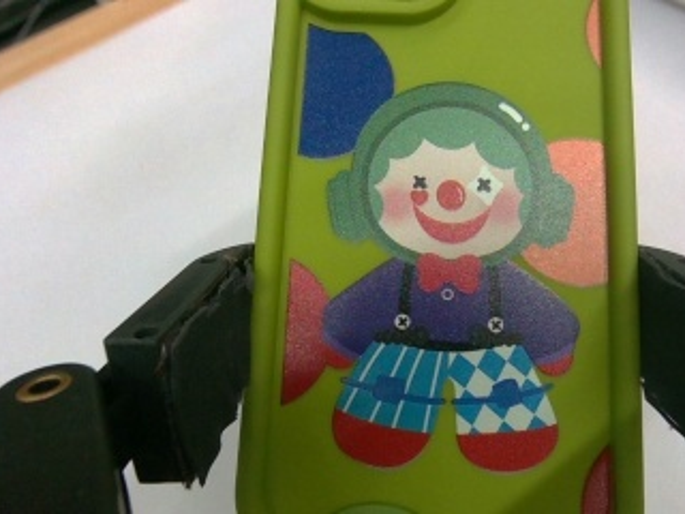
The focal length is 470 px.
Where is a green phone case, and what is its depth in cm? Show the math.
Location: (444, 399)
Edge pixels: (257, 257), (634, 257)
Apparent size = 634 - 257 = 377 px
Real size ≈ 6.8 cm
Distance from the camera = focal length · real size / apparent size = 470 · 6.8 / 377 = 8.5 cm
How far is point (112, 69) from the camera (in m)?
0.313
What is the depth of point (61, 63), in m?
0.325
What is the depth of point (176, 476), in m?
0.066
